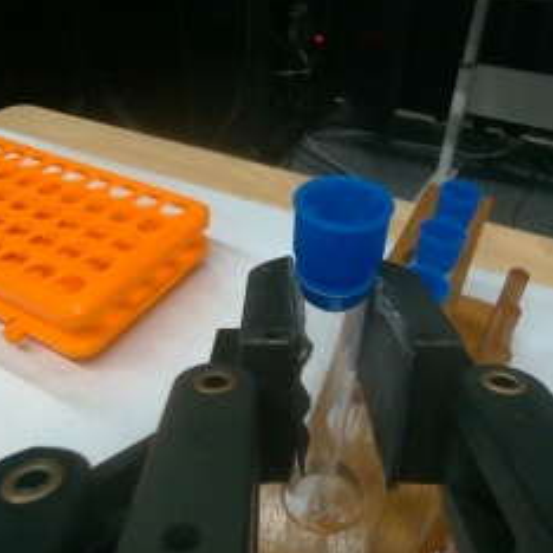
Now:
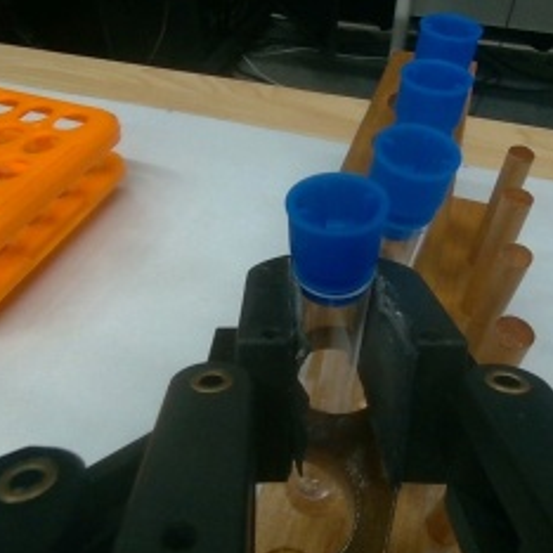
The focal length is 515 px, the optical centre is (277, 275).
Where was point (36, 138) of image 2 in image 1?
[148, 219]
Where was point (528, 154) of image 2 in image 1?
[524, 276]
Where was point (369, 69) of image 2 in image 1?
[422, 157]
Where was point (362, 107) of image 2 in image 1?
[408, 208]
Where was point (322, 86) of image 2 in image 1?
[376, 168]
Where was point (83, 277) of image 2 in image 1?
[168, 330]
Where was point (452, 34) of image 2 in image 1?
[460, 198]
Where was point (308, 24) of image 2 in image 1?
[368, 112]
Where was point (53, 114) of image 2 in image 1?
[160, 200]
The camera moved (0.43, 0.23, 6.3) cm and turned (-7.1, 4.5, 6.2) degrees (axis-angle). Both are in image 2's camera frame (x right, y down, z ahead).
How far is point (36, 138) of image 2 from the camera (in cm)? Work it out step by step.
Match in image 1: (148, 219)
Lens distortion: small
Without the rotation = (148, 219) rotated by (7.1, -4.5, -6.2) degrees = (92, 168)
Parallax in x = 92 - 36 = 56 px
Pixels from centre = 92 - 277 = -185 px
Depth = (focal length * move right - pixels from centre * move ahead) / parallax = (515 * 0.43 - (-185) * 6.3) / 56 = (221.45 - (-1165.5)) / 56 = 1386.95 / 56 = 24.8 cm
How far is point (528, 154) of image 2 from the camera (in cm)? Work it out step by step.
Match in image 1: (524, 276)
Lens distortion: small
Without the rotation = (524, 276) rotated by (7.1, -4.5, -6.2) degrees = (474, 189)
Parallax in x = 474 - 528 = -54 px
Pixels from centre = 474 - 277 = 197 px
Depth = (focal length * move right - pixels from centre * move ahead) / parallax = (515 * 0.43 - 197 * 6.3) / (-54) = (221.45 - 1241.1) / (-54) = -1019.65 / (-54) = 18.9 cm
